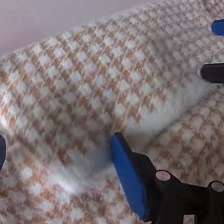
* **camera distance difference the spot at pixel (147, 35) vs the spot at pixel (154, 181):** 7.3 centimeters
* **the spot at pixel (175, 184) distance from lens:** 8.1 centimeters
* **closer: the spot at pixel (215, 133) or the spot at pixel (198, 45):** the spot at pixel (215, 133)
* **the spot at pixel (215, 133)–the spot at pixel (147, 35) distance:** 9.2 centimeters
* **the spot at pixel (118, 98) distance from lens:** 13.1 centimeters
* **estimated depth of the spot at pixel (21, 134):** 11.4 centimeters
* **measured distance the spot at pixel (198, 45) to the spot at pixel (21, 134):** 17.0 centimeters
